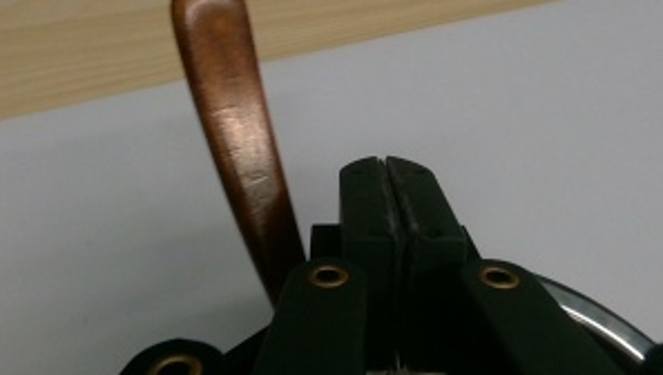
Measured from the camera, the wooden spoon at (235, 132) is 3.4 inches away.
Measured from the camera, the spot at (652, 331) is 7.2 inches away.
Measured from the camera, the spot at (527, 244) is 7.5 inches away.
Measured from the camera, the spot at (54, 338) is 5.8 inches away.
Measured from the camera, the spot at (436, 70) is 9.1 inches away.
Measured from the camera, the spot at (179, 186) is 7.0 inches away.
